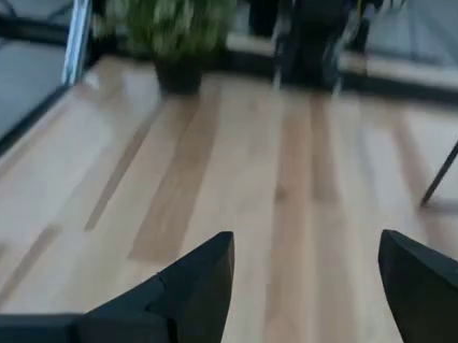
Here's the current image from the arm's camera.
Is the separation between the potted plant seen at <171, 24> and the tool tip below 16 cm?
no
